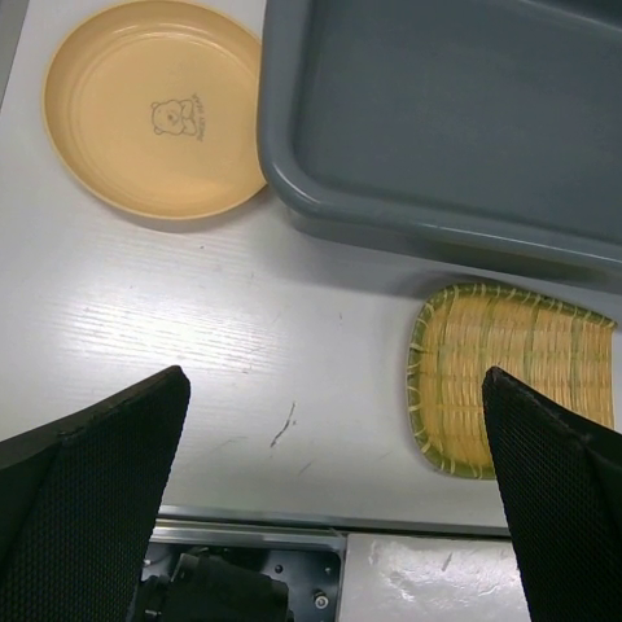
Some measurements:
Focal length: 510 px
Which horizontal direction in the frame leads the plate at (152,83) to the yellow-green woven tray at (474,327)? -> right
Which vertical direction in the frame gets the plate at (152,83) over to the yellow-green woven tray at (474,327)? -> down
